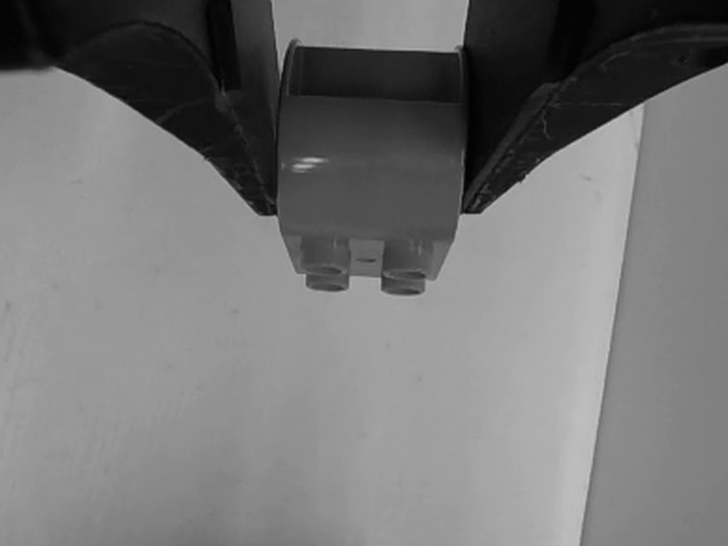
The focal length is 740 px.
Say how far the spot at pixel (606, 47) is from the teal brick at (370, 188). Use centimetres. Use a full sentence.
The distance separating the spot at pixel (606, 47) and the teal brick at (370, 188) is roughly 5.7 cm.
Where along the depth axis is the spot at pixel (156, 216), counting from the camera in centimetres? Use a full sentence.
Measured from the camera, the spot at pixel (156, 216) is 32.1 cm away.
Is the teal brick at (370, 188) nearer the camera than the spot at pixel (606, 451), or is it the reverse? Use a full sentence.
Checking the teal brick at (370, 188) against the spot at pixel (606, 451), the one with less depth is the teal brick at (370, 188).
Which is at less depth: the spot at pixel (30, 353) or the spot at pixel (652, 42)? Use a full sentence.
Of the two, the spot at pixel (30, 353) and the spot at pixel (652, 42), the one nearest the camera is the spot at pixel (652, 42).
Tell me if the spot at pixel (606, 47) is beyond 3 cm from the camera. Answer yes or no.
yes
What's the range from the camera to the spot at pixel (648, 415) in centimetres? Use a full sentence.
Looking through the camera, the spot at pixel (648, 415) is about 53.1 cm away.
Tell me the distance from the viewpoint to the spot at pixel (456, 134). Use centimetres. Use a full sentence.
The spot at pixel (456, 134) sits 12.0 cm from the camera.
